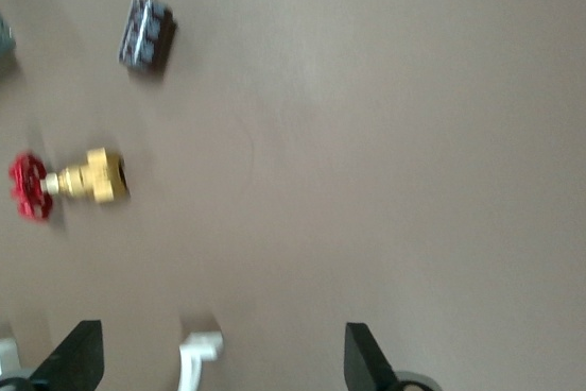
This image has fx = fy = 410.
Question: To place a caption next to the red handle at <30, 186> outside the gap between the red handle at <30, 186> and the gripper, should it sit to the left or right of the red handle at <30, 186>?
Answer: left

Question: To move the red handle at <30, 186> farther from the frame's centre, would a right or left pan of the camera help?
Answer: right

